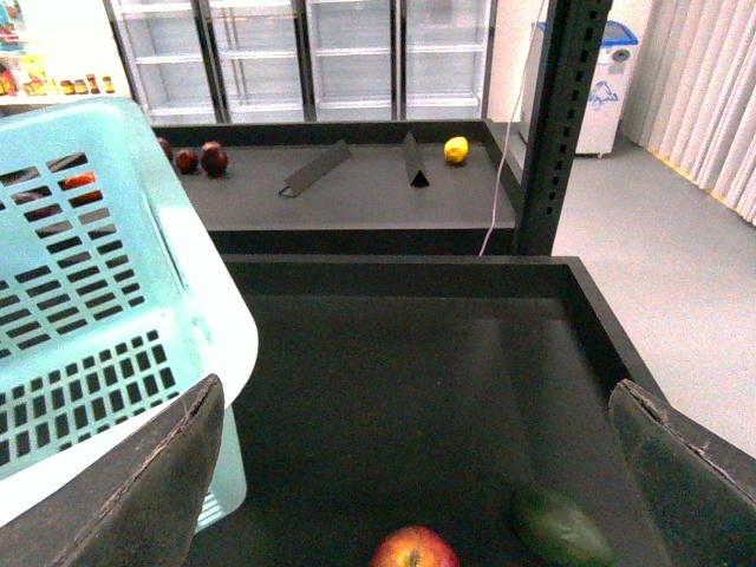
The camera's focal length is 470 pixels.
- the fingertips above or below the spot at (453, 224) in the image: below
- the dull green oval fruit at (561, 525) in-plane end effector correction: 156 mm to the right; 324 mm down
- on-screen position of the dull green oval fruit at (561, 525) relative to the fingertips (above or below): below
